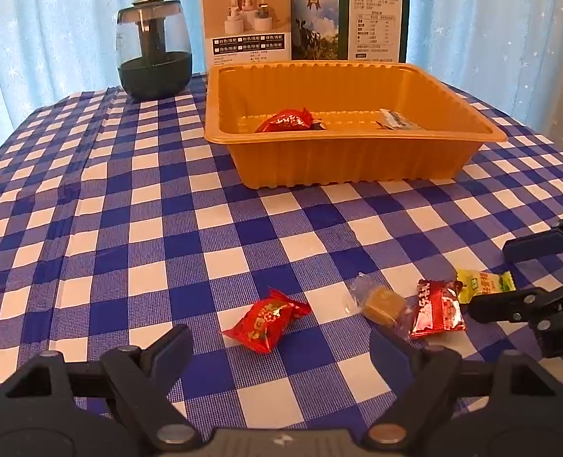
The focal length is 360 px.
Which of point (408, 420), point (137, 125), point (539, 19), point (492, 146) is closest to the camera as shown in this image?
point (408, 420)

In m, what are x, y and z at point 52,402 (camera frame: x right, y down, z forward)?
(-0.049, 0.037, 0.059)

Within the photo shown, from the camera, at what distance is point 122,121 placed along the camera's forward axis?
0.46 metres

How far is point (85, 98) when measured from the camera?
0.58 metres

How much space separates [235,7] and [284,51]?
10.5 cm

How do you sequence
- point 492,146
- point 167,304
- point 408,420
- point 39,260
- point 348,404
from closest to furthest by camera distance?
point 408,420 < point 348,404 < point 167,304 < point 39,260 < point 492,146

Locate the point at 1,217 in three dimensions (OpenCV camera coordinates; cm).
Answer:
(-28.5, -1.4, 28.6)

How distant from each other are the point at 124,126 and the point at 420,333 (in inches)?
17.13

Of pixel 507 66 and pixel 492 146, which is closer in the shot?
pixel 492 146

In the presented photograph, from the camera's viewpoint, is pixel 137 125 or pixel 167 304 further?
pixel 137 125

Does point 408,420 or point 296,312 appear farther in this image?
point 296,312

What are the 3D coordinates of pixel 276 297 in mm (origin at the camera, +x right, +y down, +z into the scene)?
(-3, 40, 206)

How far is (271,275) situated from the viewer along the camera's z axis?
0.24 metres

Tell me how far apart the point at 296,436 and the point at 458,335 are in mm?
173

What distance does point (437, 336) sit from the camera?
0.633 feet

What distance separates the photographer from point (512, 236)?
0.26m

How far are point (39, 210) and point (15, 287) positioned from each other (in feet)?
0.34

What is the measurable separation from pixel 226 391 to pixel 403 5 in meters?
0.54

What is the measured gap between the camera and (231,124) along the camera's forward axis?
36.8 centimetres

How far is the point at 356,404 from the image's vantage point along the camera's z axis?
0.539 ft

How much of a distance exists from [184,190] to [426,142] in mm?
216

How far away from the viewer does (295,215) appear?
0.28m

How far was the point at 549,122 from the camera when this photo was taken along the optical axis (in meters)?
0.93
